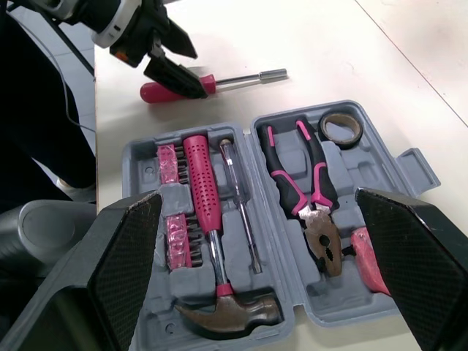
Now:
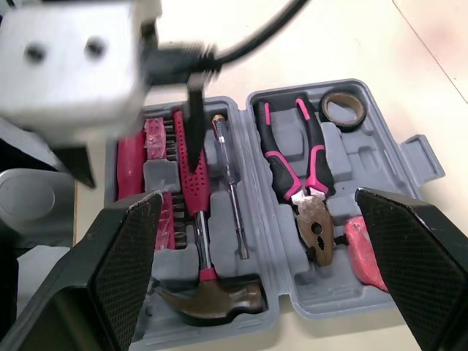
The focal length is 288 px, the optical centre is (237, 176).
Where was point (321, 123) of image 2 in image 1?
[321, 143]
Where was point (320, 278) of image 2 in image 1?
[331, 289]
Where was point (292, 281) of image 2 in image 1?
[305, 292]
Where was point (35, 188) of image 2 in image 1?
[54, 217]
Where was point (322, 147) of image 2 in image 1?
[324, 164]
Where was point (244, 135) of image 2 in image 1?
[250, 157]
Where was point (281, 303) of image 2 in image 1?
[296, 314]
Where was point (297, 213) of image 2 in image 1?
[305, 227]
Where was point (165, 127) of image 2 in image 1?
[176, 153]
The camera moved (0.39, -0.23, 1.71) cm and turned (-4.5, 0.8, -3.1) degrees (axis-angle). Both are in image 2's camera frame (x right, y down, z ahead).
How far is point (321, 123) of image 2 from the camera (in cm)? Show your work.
In image 1: (321, 143)
Lens distortion: small
Without the rotation = (321, 143) rotated by (4.5, -0.8, 3.1) degrees = (320, 125)
Parallax in y = 125 − 123 = 2 px, too small to triangulate
Depth ≈ 26.0 cm
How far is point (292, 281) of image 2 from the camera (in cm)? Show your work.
In image 1: (305, 292)
Lens distortion: small
Without the rotation = (305, 292) rotated by (4.5, -0.8, 3.1) degrees = (293, 269)
Parallax in y = 269 − 281 = -12 px
Pixels from centre = 269 − 176 = 93 px
Depth = (focal length × move down − pixels from centre × move ahead) ÷ parallax = (288 × (-0.23) − 93 × 1.71) ÷ (-12) = (-66.24 − 159.03) ÷ (-12) = -225.27 ÷ (-12) = 18.8 cm
